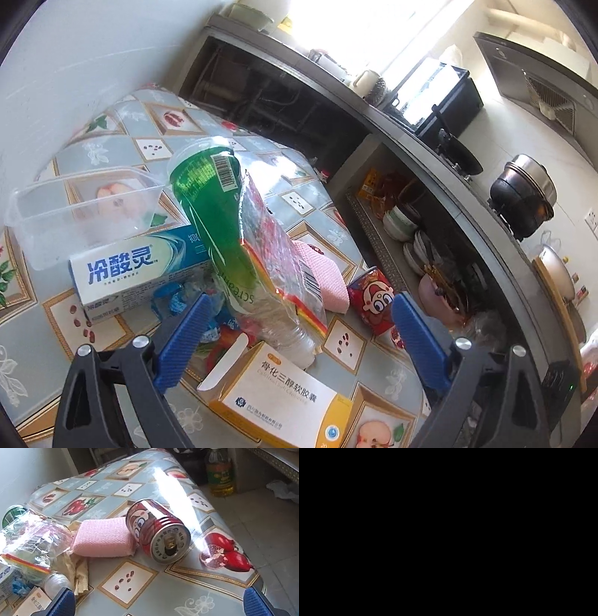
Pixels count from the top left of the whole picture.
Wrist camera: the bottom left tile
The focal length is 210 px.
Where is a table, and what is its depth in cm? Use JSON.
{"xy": [189, 601], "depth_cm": 23.1}
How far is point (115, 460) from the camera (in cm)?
160.9
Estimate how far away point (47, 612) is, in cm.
8.1
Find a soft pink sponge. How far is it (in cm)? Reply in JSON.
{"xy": [104, 537], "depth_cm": 32.1}
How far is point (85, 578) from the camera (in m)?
0.290
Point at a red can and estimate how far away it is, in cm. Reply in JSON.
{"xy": [158, 530], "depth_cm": 24.9}
